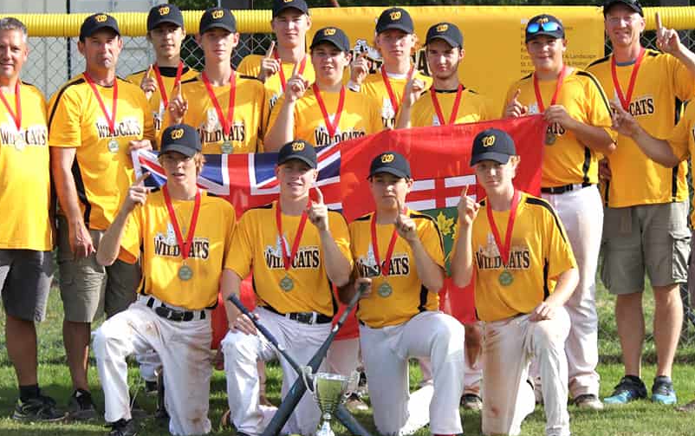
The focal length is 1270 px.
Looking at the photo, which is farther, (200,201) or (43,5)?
(43,5)

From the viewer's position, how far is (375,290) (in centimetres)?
727

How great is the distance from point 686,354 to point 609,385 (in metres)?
0.98

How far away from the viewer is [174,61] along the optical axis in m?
8.17

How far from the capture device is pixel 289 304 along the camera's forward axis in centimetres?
731

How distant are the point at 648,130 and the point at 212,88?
9.05 ft

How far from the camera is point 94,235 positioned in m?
7.91

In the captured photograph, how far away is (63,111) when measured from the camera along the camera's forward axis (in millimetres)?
7738

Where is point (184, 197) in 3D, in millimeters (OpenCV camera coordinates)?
(-952, -121, 7441)

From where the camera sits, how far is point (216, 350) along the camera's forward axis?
25.5 ft

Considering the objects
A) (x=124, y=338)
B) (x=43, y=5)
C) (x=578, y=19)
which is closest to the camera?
(x=124, y=338)

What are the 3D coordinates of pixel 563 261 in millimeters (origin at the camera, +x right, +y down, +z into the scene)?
(1199, 240, 7051)

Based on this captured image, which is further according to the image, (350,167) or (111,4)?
(111,4)

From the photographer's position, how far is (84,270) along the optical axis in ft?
26.0

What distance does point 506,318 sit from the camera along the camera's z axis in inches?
282

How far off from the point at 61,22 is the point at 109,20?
1175mm

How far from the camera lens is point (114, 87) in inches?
312

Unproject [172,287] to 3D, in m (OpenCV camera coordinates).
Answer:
(-1.01, 0.40, 7.36)

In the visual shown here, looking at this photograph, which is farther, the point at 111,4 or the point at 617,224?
the point at 111,4

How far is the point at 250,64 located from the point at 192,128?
4.31 ft

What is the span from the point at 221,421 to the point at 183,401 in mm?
393

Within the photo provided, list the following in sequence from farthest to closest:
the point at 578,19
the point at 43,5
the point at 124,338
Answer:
1. the point at 43,5
2. the point at 578,19
3. the point at 124,338

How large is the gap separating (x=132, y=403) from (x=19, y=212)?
4.44 feet
